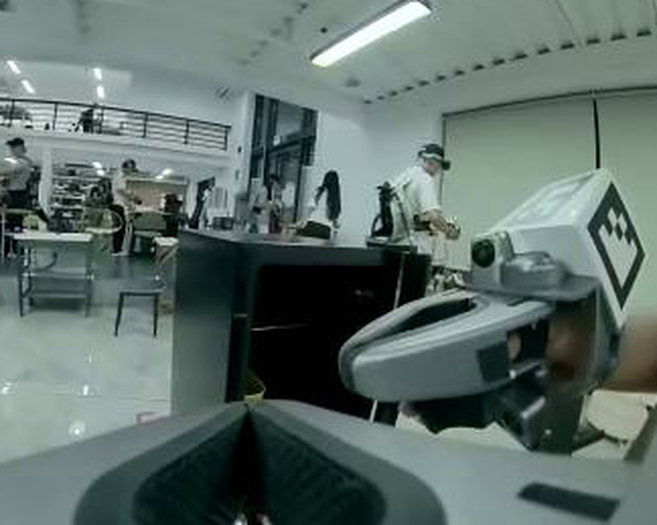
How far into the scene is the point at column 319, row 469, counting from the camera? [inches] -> 2.9in
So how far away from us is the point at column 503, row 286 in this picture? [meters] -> 0.186m
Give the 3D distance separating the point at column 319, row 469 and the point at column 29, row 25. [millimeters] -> 3605mm
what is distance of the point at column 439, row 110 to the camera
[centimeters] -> 355.4cm
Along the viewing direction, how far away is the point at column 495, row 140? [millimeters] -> 3276mm
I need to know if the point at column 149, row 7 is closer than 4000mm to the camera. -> yes
